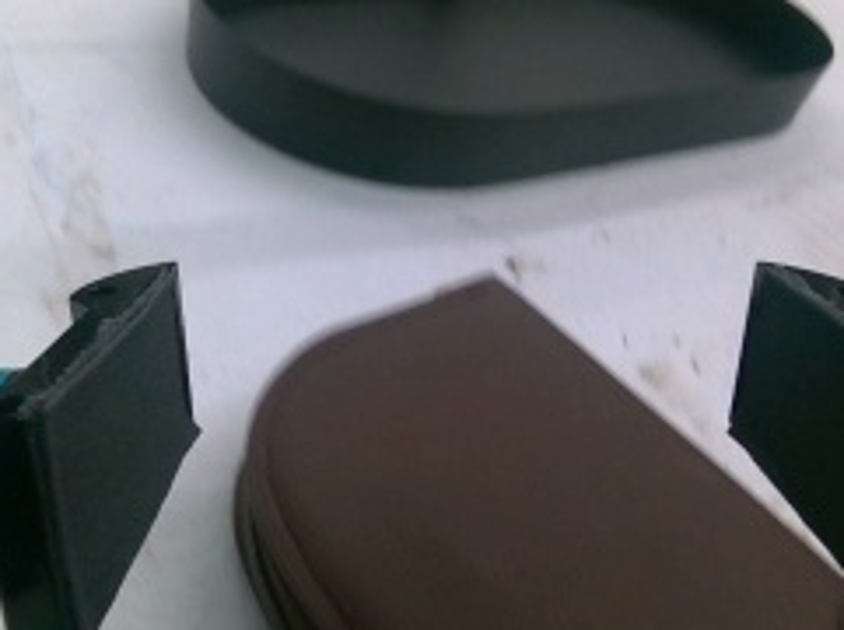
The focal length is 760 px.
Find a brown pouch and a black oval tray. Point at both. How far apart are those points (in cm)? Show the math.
Brown pouch: pixel (516, 565), depth ≈ 12.5 cm
Black oval tray: pixel (443, 54), depth ≈ 31.7 cm
Gap in the image plane ≈ 14.7 cm
Depth gap = 31.7 - 12.5 = 19.2 cm
Total distance = sqrt(gap in the image plane^2 + depth gap^2) = sqrt(14.7^2 + 19.2^2) = 24.2 cm
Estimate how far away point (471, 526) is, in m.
0.128
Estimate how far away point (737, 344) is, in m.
0.224
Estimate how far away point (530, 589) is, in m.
0.123
